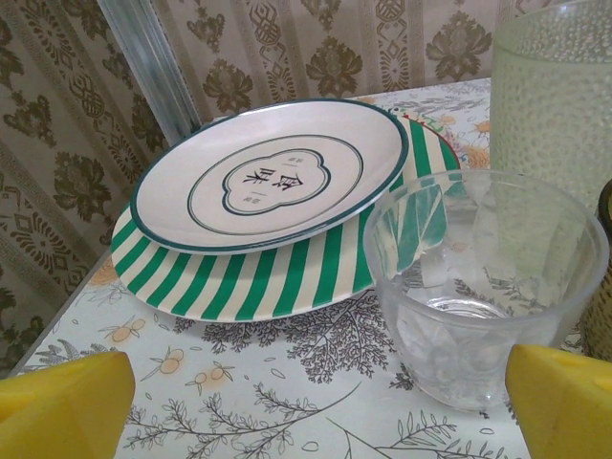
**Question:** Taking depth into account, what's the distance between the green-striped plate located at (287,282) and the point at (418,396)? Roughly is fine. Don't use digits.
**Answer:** Eighty-six millimetres.

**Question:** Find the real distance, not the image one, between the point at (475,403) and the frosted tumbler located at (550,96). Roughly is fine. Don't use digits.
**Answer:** One hundred seventeen millimetres.

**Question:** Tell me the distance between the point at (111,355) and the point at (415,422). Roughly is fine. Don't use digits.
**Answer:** One hundred twenty-five millimetres.

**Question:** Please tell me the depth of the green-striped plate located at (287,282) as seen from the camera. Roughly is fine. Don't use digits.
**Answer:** Two hundred five millimetres.

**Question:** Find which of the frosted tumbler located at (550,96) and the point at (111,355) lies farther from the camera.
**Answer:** The frosted tumbler located at (550,96).

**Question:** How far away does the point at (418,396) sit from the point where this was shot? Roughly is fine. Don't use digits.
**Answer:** One hundred sixty-three millimetres.

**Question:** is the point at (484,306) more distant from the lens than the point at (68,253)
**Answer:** No.

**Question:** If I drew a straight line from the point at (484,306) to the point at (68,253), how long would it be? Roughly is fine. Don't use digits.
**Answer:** Three hundred fifty-five millimetres.

